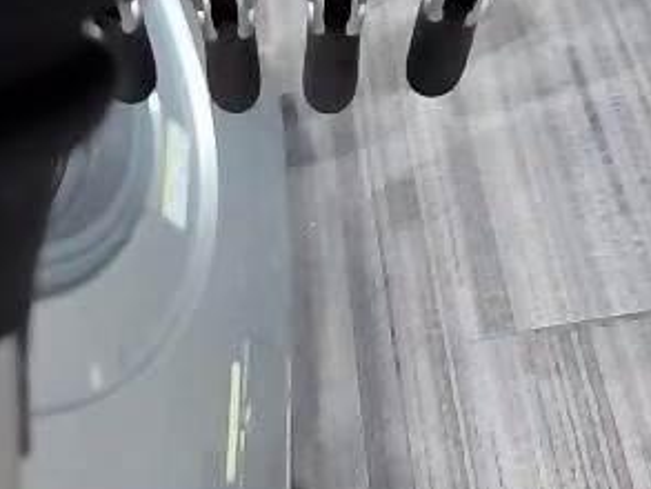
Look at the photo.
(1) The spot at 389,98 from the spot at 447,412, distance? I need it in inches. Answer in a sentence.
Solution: The straight-line distance between the spot at 389,98 and the spot at 447,412 is 12.9 inches.
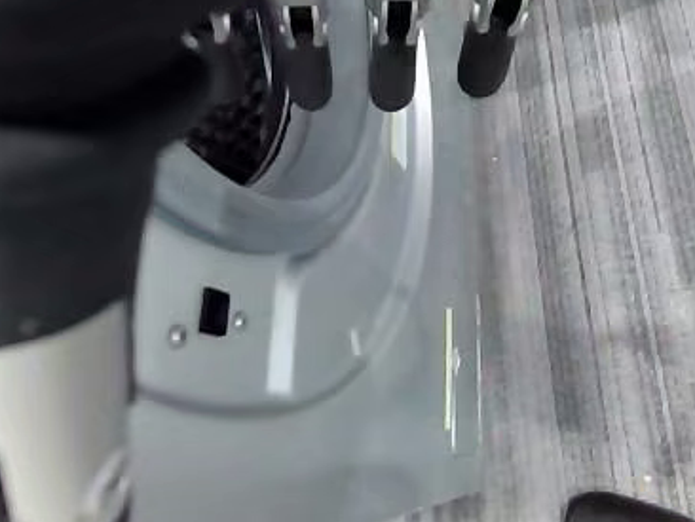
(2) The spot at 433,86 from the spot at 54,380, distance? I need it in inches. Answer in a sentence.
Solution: The straight-line distance between the spot at 433,86 and the spot at 54,380 is 17.6 inches.
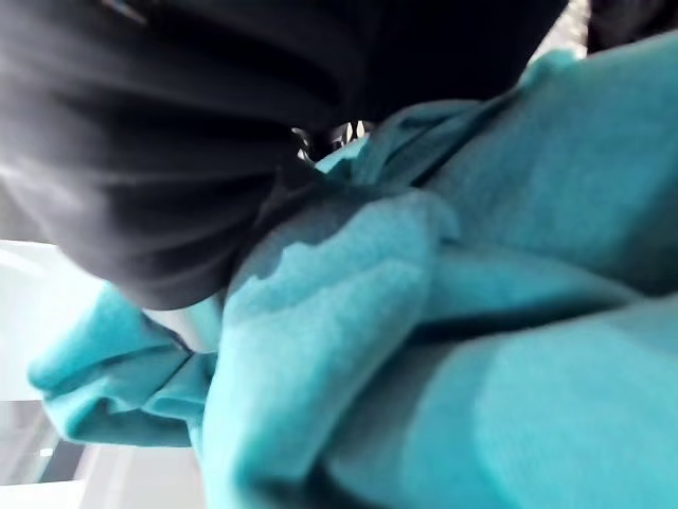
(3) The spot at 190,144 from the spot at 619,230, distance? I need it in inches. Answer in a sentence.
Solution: The straight-line distance between the spot at 190,144 and the spot at 619,230 is 3.6 inches.
